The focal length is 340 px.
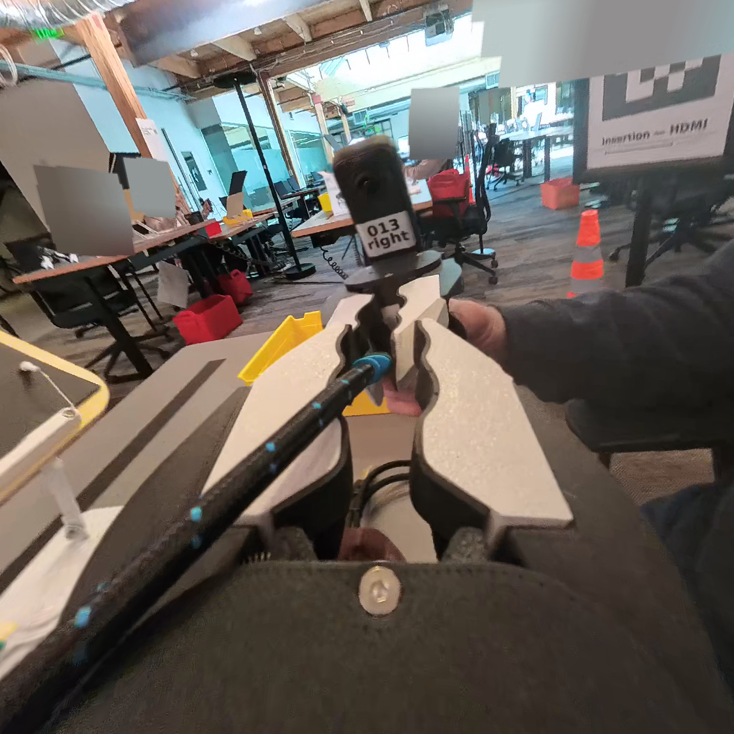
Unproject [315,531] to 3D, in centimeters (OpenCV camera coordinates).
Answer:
(-1.1, 3.5, 7.5)

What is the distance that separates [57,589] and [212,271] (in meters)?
3.43

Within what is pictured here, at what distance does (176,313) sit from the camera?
12.861 ft

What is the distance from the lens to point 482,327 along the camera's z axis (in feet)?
0.89

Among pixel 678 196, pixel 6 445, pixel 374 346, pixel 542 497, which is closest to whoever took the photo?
pixel 542 497

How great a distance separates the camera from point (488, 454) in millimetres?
74

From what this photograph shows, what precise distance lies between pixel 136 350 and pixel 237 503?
2963 millimetres

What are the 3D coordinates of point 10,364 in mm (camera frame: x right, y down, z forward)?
(-398, -4, 405)

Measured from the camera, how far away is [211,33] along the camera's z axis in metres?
3.46

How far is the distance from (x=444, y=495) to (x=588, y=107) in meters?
0.75

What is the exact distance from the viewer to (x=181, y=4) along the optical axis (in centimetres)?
333.5

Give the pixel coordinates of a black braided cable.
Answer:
(238,470)

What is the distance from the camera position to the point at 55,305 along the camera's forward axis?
8.796ft

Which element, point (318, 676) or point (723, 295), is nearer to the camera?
point (318, 676)

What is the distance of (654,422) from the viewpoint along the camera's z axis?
0.32 m

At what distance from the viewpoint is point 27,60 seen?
4206mm

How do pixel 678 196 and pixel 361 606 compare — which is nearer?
pixel 361 606

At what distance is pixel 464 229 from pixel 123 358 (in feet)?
10.05
